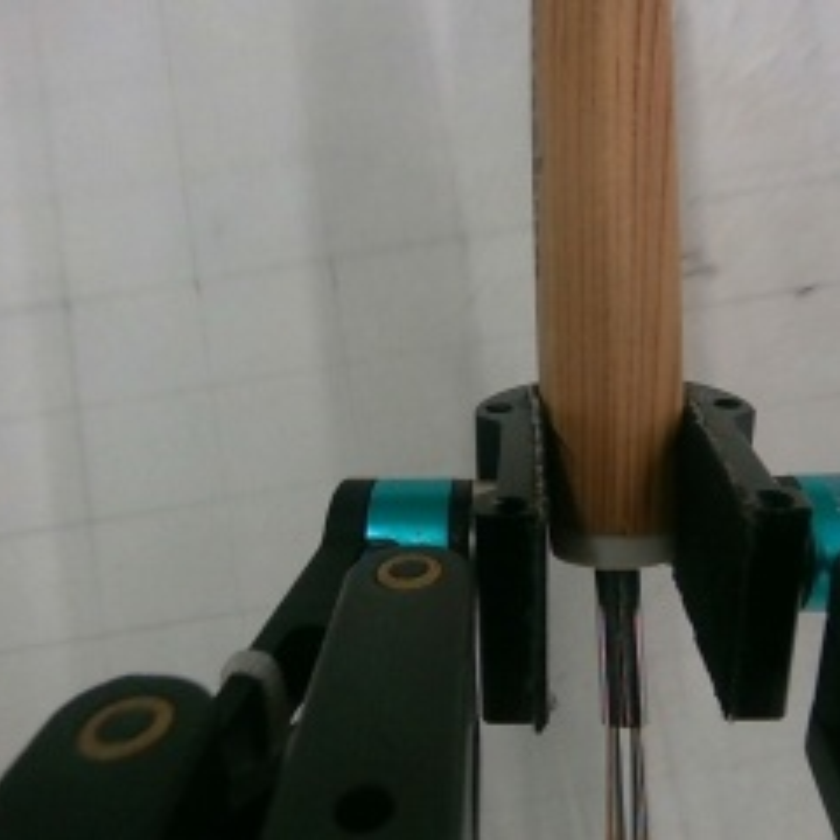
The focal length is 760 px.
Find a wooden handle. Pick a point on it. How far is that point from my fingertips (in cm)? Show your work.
Where the fingertips would meet: pixel (588, 463), depth ≈ 11.2 cm
Wooden handle: pixel (603, 40), depth ≈ 8.3 cm
Forward = object depth - fingertip depth = 8.3 - 11.2 = -2.9 cm
Right of the fingertips ≈ -0.1 cm
Down from the fingertips ≈ -4.8 cm
Total distance = sqrt(forward^2 + right^2 + down^2) = sqrt((-2.9)^2 + (-0.1)^2 + (-4.8)^2) = 5.6 cm
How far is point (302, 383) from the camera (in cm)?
13.2
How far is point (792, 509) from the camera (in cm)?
6.5
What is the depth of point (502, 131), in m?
0.137
